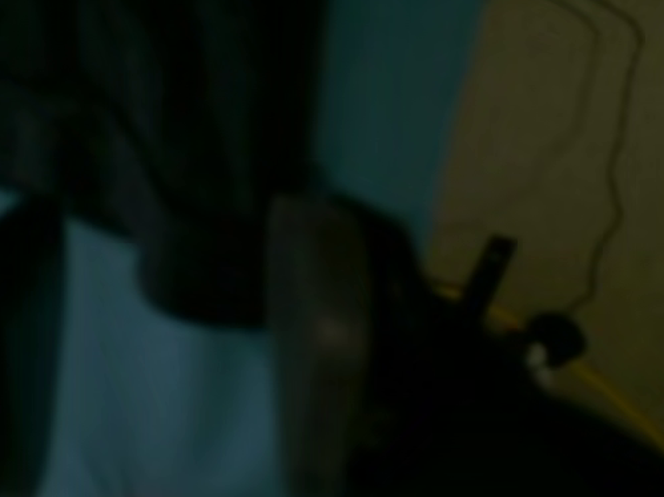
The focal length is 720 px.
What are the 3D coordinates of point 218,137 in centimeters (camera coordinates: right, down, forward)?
(-2.2, -2.1, 13.8)

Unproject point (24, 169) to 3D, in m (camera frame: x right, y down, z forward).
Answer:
(-0.077, -0.020, 0.171)

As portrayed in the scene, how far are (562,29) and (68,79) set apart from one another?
2.536ft

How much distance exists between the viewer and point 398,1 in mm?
129

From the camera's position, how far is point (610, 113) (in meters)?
0.870

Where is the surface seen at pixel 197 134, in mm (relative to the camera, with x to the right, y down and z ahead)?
(-26, -22, 139)

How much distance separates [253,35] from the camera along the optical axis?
0.417 ft

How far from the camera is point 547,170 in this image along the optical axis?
3.056ft

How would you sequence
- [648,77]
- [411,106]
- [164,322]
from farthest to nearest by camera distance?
[648,77] > [164,322] > [411,106]

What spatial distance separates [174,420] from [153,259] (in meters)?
0.078

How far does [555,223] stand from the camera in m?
0.962

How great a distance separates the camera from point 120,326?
0.642ft

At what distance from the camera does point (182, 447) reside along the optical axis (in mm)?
216

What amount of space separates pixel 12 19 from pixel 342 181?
7.9 cm

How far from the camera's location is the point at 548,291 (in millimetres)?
1015

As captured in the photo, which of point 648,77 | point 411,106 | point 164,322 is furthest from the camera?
point 648,77

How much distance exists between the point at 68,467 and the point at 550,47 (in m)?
0.741

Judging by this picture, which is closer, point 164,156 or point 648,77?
point 164,156

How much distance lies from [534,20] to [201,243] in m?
0.776

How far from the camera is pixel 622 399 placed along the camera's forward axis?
1.056 metres

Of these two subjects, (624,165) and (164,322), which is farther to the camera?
(624,165)

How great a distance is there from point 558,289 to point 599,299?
0.049 meters
